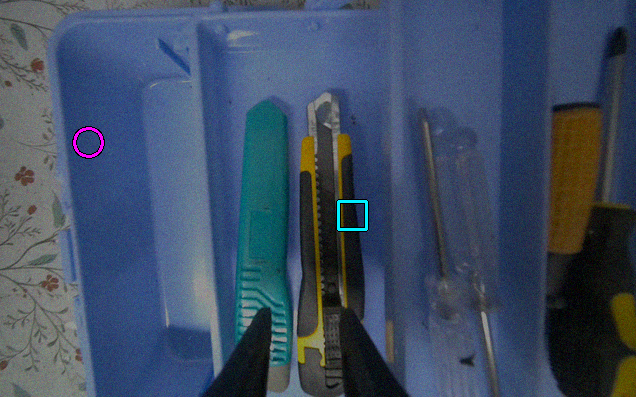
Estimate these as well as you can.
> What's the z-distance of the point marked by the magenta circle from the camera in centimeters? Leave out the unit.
14.7
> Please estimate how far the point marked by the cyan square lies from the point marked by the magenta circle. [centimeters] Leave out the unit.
17.7
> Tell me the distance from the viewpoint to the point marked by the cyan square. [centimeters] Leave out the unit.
12.4
